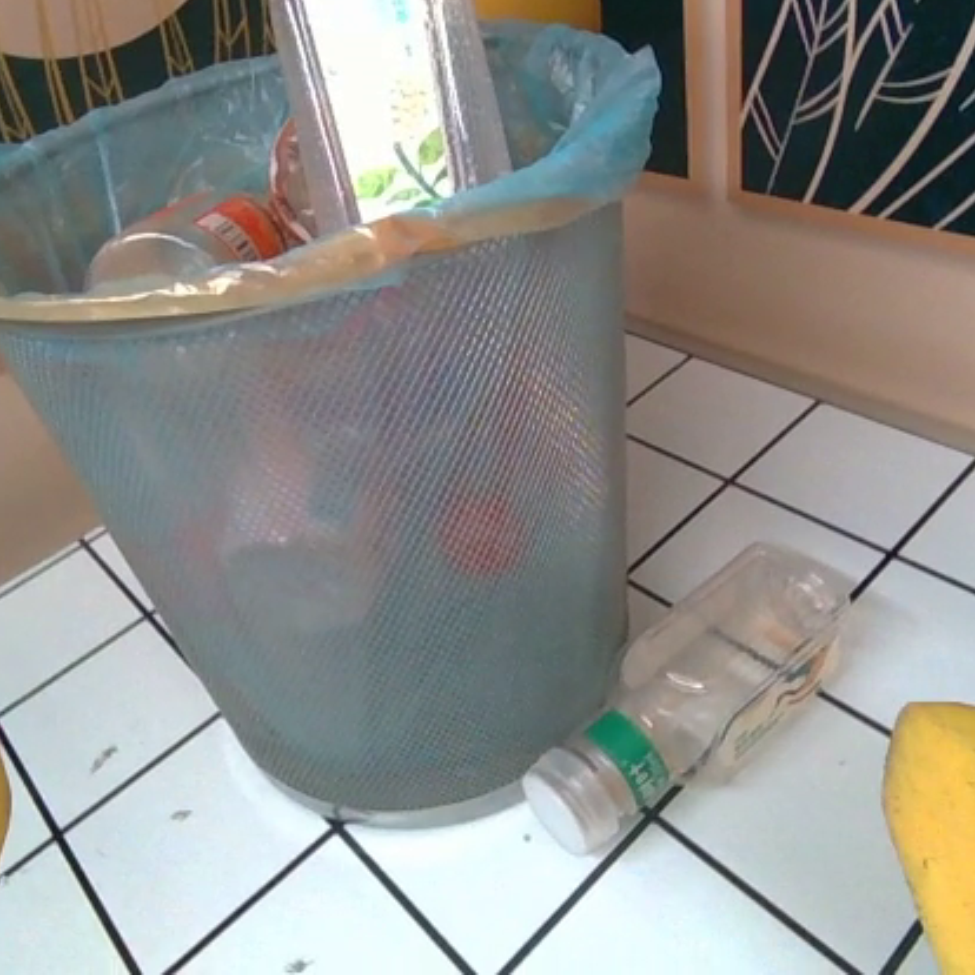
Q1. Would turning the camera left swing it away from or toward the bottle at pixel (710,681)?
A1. Away from.

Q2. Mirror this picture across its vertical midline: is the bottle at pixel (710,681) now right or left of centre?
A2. Left.

